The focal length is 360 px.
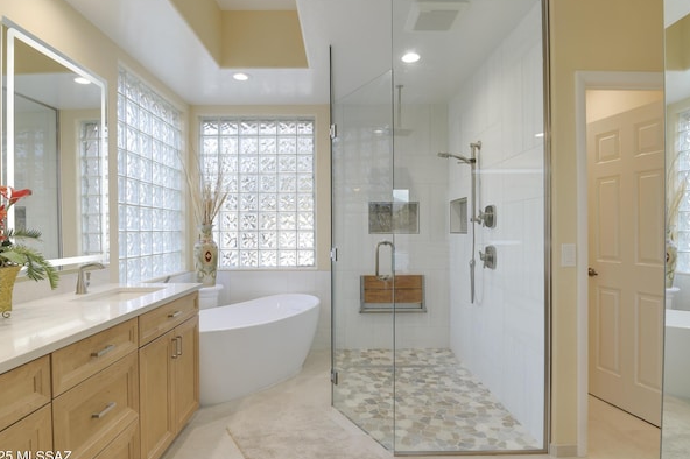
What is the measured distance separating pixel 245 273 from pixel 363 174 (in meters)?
1.79

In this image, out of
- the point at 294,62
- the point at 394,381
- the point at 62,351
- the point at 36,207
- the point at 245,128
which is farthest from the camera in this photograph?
the point at 245,128

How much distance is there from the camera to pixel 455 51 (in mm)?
2423

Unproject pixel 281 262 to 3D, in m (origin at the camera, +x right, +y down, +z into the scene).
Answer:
(-0.68, 0.35, 3.86)

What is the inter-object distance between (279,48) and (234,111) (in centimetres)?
104

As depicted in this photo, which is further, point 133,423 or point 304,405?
point 304,405

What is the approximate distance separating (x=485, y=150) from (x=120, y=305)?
92.6 inches

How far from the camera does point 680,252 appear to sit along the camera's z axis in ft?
3.97

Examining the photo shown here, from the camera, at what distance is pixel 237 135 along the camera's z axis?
3.84 meters

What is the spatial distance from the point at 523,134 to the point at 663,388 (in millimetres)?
1467

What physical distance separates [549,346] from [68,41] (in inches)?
126

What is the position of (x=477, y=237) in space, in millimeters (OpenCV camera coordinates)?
(930, 53, 2565)

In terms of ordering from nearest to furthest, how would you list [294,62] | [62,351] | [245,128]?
[62,351], [294,62], [245,128]

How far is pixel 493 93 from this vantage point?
2.46 metres

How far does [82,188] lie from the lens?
7.15 feet

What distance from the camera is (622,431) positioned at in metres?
2.23

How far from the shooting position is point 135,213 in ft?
9.64

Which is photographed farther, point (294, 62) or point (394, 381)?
point (294, 62)

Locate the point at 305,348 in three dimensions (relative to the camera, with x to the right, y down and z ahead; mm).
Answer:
(-335, 1020, 3100)

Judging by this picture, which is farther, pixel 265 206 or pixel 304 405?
pixel 265 206

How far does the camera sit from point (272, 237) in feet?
12.7

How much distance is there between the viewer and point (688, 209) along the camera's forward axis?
1.17 m

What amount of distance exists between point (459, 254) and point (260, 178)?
88.3 inches
